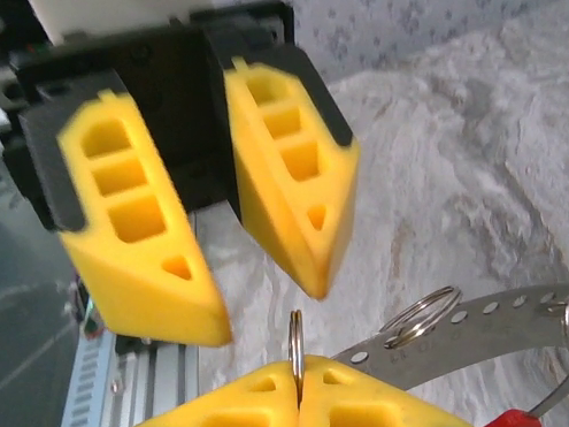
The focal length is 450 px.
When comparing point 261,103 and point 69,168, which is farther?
point 261,103

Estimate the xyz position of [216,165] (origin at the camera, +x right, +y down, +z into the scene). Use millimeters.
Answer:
(-25, -18, 164)

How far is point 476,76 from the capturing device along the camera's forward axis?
0.565m

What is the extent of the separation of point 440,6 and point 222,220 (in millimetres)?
470

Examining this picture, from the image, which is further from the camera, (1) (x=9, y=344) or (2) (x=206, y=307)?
(1) (x=9, y=344)

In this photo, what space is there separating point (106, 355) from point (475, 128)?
454 mm

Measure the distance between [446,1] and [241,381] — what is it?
0.727 meters

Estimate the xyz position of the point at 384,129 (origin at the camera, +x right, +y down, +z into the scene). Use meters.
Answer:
(0.123, -0.103, 0.548)

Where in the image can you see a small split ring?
(294, 341)

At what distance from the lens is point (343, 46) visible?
68.7 cm

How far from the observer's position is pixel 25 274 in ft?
1.839

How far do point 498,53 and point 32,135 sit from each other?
2.041 ft

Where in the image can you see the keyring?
(431,309)

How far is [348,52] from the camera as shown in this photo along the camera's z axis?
0.694 metres

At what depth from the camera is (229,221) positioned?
516mm

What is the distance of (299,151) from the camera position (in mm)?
114

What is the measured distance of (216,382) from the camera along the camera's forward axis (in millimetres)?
376

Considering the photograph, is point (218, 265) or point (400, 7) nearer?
point (218, 265)

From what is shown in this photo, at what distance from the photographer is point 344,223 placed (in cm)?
10.9
